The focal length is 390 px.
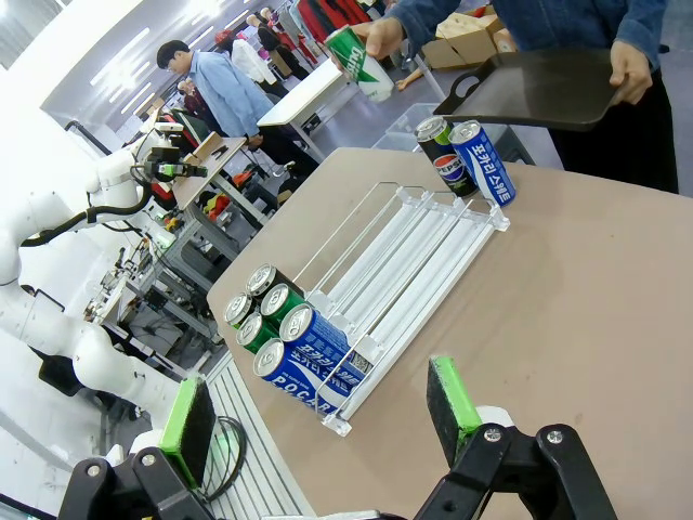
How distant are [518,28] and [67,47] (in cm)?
442.6

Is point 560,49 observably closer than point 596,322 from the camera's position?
No

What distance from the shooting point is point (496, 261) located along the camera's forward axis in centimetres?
51.0

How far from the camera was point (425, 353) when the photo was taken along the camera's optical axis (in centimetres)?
49.5

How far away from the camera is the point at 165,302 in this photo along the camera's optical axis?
2697mm

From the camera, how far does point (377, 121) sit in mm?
3298

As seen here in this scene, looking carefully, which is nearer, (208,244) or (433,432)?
(433,432)

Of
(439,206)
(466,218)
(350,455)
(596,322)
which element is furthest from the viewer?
(439,206)

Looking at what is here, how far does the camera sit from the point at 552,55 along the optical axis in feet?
1.990

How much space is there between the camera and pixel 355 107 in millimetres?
3930

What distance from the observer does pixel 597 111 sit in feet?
1.477

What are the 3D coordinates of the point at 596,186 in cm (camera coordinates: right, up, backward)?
(34.8, 11.5, -46.5)

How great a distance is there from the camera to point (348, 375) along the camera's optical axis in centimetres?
49.2

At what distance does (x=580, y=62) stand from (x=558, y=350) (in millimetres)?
513

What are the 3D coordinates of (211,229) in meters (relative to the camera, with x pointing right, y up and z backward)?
(-0.918, 0.273, -2.559)

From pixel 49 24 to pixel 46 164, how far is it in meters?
1.777

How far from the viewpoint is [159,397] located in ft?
2.884

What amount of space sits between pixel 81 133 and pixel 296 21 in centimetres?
251.4

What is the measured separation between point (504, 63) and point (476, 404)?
696 millimetres

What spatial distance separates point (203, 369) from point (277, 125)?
180.8 centimetres

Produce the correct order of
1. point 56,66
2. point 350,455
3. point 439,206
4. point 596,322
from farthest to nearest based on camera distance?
point 56,66 > point 439,206 > point 350,455 > point 596,322

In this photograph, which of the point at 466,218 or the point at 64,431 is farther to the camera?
the point at 64,431

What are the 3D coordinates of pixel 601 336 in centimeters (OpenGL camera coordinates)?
(27.0, -7.1, -35.2)
